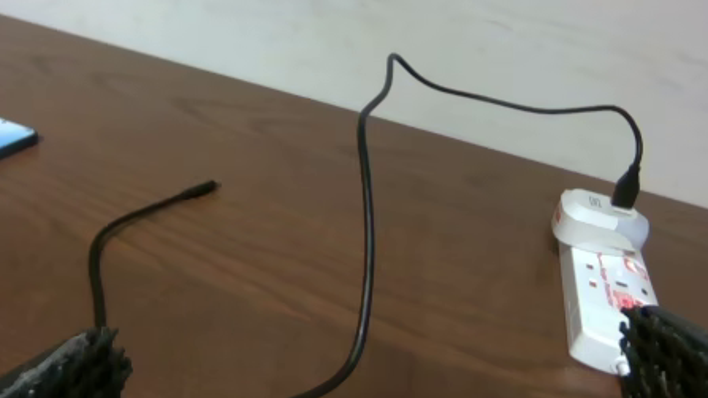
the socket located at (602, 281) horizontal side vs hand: right
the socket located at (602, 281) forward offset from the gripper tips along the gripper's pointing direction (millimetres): 244
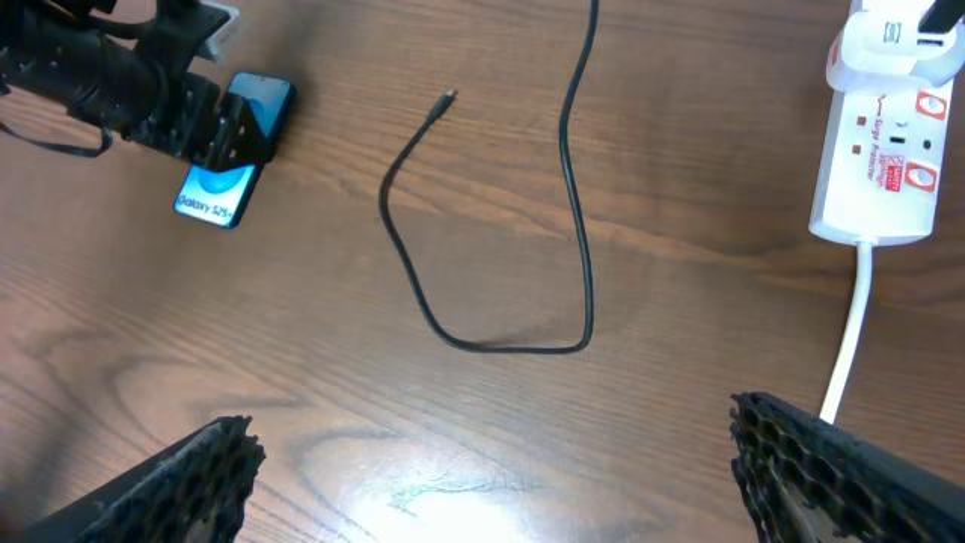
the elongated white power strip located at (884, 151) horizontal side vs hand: right
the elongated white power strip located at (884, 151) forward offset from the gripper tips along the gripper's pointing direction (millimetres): 260
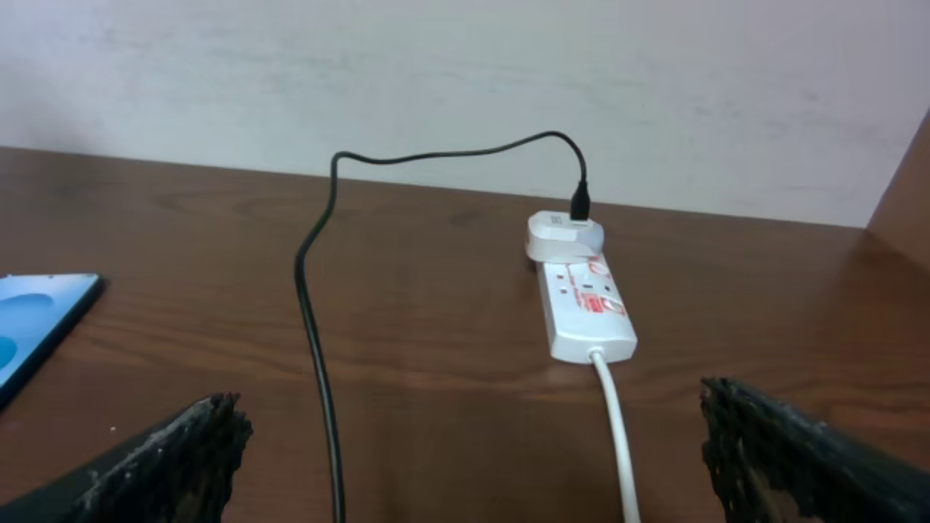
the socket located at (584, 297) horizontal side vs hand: right
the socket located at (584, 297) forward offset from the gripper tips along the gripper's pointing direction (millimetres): 264
